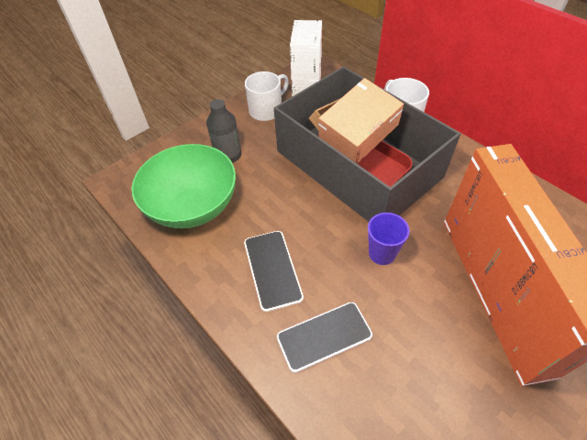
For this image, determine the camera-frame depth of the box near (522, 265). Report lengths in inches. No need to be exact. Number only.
23
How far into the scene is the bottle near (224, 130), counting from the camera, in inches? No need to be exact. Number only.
33
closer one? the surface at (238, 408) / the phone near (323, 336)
phone near (323, 336)
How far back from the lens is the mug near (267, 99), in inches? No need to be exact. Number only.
37
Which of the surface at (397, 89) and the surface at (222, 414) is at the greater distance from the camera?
surface at (222, 414)
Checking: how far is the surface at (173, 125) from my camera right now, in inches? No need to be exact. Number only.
81
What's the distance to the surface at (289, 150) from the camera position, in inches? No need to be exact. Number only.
35
